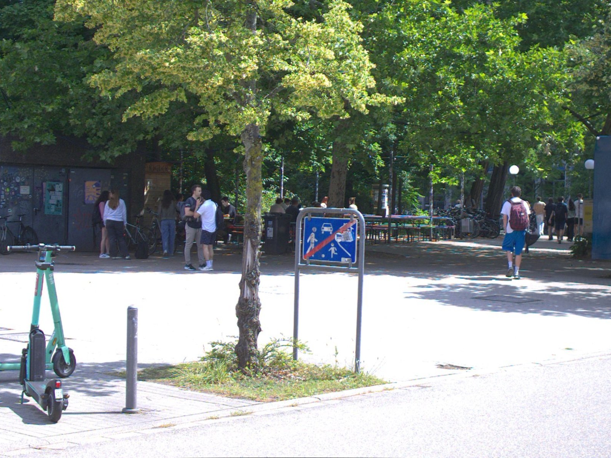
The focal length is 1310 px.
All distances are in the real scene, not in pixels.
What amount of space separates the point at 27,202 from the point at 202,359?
20.8 metres

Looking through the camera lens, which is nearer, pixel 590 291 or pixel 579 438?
pixel 579 438

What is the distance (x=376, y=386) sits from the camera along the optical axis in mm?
12029

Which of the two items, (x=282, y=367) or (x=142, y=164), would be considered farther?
(x=142, y=164)

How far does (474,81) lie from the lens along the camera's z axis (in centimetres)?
2683

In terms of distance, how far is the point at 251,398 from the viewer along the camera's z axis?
10915 mm

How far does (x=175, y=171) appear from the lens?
124 feet

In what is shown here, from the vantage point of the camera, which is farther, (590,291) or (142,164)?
(142,164)

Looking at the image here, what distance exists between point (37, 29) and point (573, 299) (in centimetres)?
1675

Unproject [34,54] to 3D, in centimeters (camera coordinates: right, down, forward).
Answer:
(-653, -419, 3137)

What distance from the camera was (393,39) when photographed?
2663 cm

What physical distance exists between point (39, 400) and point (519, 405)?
161 inches

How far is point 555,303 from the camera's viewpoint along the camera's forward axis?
72.7ft

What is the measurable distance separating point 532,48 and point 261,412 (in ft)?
71.5

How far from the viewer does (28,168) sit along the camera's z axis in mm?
33111

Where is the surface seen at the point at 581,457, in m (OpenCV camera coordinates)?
(1.84, 1.52, 8.80)

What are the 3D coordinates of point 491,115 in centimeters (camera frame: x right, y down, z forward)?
(384, -232, 2708)

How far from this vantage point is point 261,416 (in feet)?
33.7

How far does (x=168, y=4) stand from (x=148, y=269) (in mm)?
16314

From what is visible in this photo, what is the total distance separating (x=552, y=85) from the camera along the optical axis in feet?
93.1

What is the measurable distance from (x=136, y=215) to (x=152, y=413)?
21994mm

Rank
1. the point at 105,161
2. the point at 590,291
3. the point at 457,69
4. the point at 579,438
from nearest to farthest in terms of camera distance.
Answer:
1. the point at 579,438
2. the point at 590,291
3. the point at 457,69
4. the point at 105,161

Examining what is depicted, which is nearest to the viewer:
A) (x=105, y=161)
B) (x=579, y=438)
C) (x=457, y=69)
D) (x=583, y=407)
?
(x=579, y=438)
